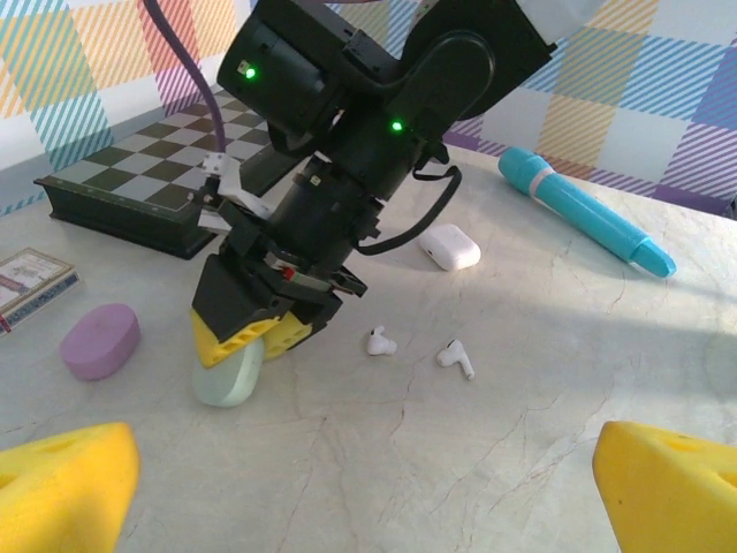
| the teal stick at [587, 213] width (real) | 3.6cm. |
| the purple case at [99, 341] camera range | 31.8cm. |
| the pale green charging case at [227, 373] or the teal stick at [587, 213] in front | The pale green charging case. |
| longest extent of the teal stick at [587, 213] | 23.3cm. |
